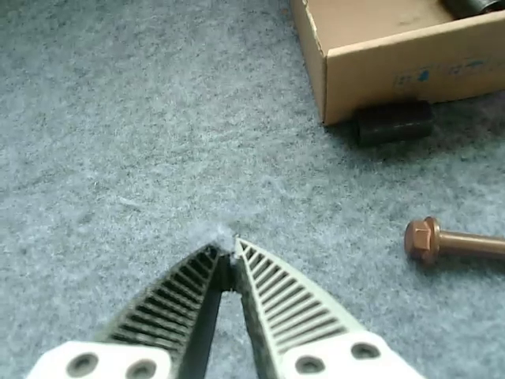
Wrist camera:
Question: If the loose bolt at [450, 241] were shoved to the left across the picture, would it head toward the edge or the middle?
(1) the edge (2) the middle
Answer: 2

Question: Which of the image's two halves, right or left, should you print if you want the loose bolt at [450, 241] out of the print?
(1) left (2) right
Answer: 1

